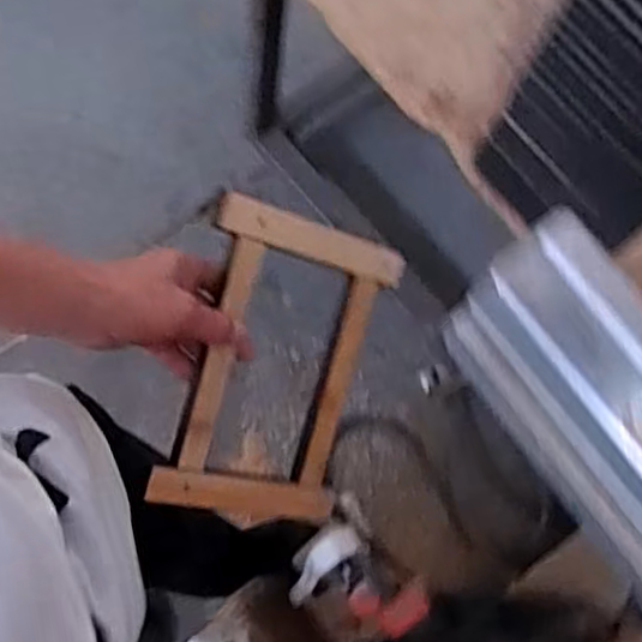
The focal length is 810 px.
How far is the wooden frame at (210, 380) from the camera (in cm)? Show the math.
Endpoints: (317, 221), (228, 520)
Actual span ≈ 25.1 cm
Apparent span = √((317 − 228)² + (520 − 221)²) = 312 px
Distance from the camera = focal length × actual span / apparent span = 810 × 25.1 / 312 = 65.2 cm
